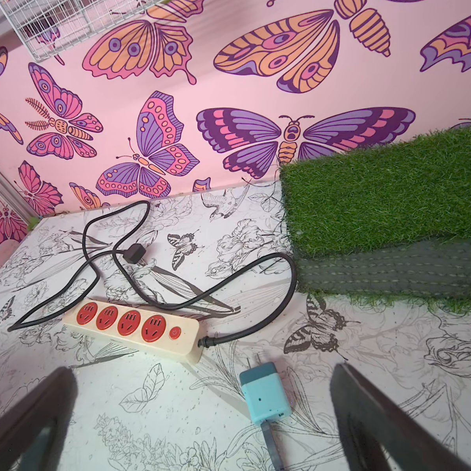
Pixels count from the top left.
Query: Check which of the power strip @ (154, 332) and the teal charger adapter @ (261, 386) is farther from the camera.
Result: power strip
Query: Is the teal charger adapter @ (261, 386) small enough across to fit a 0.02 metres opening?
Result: no
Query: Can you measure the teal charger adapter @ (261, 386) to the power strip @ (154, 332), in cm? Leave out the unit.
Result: 15.3
